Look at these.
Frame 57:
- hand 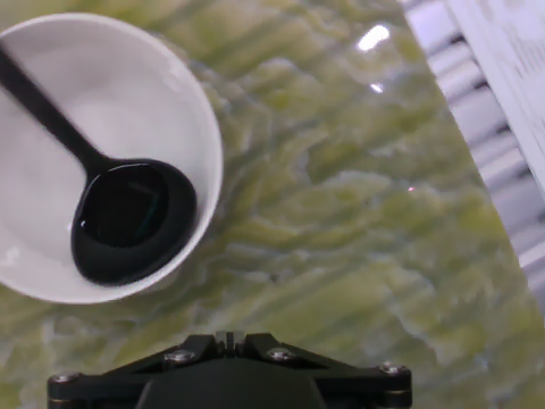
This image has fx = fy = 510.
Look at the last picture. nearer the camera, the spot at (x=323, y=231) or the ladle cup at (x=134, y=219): the ladle cup at (x=134, y=219)
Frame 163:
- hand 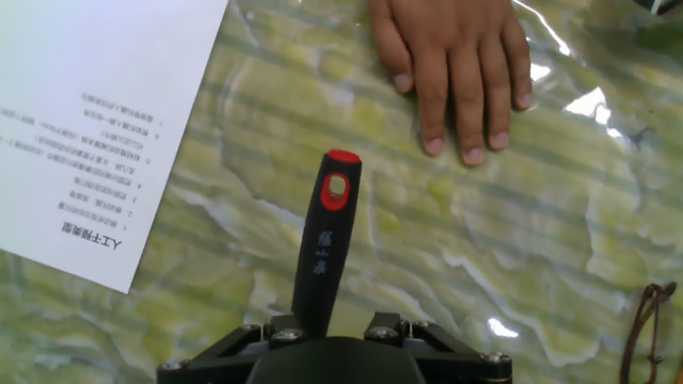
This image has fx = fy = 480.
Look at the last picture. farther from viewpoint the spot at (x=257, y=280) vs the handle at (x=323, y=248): the spot at (x=257, y=280)
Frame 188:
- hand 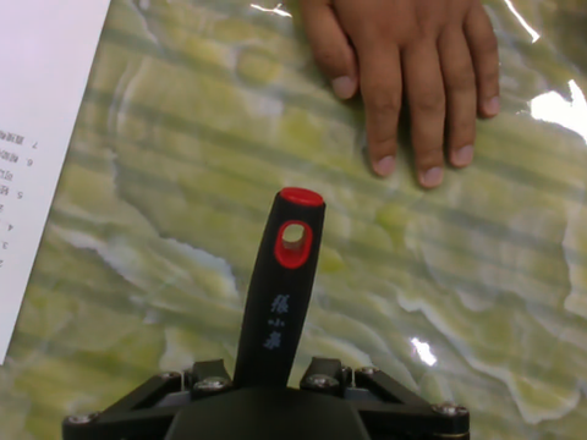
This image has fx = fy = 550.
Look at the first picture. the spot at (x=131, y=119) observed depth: 37.9 centimeters
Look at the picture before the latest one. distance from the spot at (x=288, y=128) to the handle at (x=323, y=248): 16.7 centimeters
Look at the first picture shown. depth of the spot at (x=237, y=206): 41.4 centimeters
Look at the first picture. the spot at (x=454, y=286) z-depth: 43.9 centimeters
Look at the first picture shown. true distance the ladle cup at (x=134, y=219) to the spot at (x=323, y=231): 15.3 centimeters
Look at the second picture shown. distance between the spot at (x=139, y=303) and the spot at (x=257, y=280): 9.7 centimeters
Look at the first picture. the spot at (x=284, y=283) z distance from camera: 42.5 centimeters
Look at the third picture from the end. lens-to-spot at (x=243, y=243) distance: 41.8 centimeters
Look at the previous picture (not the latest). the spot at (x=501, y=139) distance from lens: 37.7 centimeters
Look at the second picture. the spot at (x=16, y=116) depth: 39.7 centimeters
